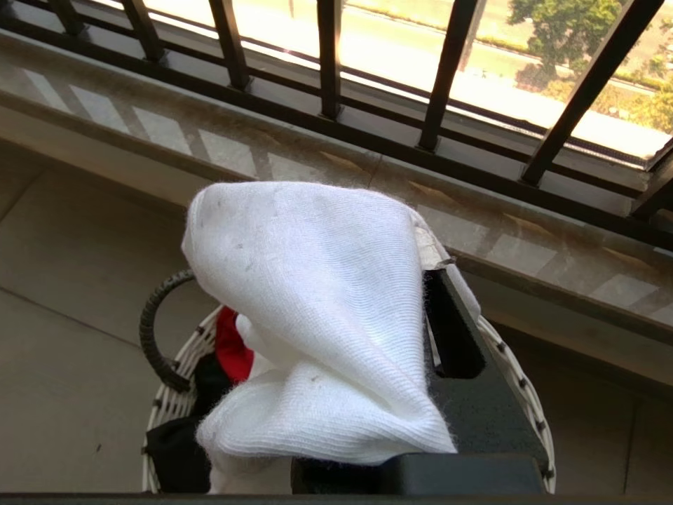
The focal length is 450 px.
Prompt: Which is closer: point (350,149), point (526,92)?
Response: point (526,92)

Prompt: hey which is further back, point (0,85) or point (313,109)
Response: point (0,85)

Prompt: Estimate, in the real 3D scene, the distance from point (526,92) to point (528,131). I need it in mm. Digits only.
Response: 54

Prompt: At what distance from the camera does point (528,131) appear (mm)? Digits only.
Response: 506

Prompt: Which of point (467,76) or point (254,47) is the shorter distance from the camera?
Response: point (467,76)

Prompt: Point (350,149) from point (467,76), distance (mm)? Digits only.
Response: 169

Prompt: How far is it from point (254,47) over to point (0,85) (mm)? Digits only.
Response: 372

